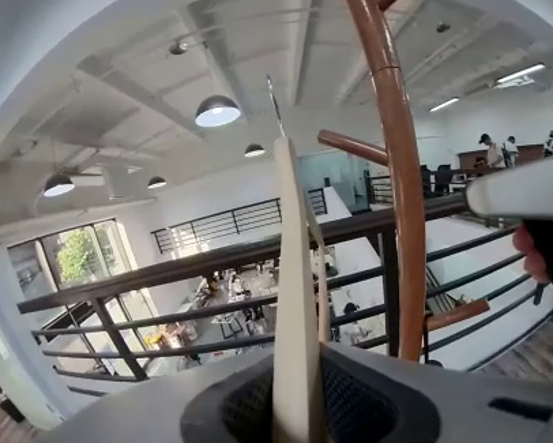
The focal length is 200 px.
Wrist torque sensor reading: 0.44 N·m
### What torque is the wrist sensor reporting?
The wrist sensor is reporting a torque of 0.44 N·m.

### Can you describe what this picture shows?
A gripper holds a pale wooden item with a metal hook near a pole with pegs, in front of a railing overlooking a cluttered lower floor.

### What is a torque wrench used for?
A torque wrench is used to tighten a bolt or nut to a specific torque.

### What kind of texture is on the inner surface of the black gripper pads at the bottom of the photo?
A fine grid-like texture

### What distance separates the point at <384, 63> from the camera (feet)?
0.5 feet

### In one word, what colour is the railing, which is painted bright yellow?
Black

